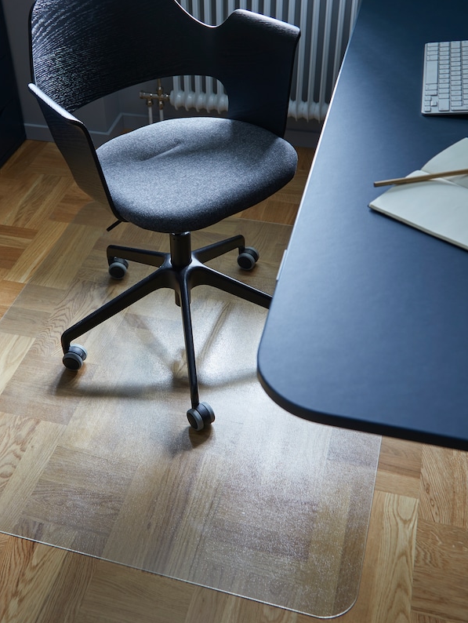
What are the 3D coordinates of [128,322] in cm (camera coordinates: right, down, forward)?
(-29, 3, 185)

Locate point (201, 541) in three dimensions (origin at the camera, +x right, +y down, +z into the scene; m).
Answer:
(-0.07, 0.46, 1.37)

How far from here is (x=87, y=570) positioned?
1.32 meters

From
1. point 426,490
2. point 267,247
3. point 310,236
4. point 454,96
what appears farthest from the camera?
point 267,247

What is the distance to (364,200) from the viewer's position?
0.97 meters

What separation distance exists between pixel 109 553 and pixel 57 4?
121cm

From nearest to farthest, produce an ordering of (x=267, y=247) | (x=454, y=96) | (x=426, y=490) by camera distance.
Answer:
(x=454, y=96) → (x=426, y=490) → (x=267, y=247)

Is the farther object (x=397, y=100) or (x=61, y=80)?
(x=61, y=80)

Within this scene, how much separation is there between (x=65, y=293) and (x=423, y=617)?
125cm

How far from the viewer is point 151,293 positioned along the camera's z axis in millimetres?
1944

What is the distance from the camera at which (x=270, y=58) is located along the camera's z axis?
158 cm

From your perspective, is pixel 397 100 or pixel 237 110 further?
pixel 237 110

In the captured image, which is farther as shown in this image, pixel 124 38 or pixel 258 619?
pixel 124 38

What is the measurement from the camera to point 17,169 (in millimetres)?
2467

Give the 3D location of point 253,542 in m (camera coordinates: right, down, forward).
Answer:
(0.04, 0.47, 1.36)

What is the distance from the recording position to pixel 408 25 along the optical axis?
149cm

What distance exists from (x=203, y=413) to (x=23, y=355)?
53 cm

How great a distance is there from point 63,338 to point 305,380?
1.10 m

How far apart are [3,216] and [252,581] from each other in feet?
4.87

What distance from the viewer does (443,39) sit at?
4.74 feet

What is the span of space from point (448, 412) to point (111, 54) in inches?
52.5

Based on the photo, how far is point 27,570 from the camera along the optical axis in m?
1.33

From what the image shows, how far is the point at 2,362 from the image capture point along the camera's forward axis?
5.69ft
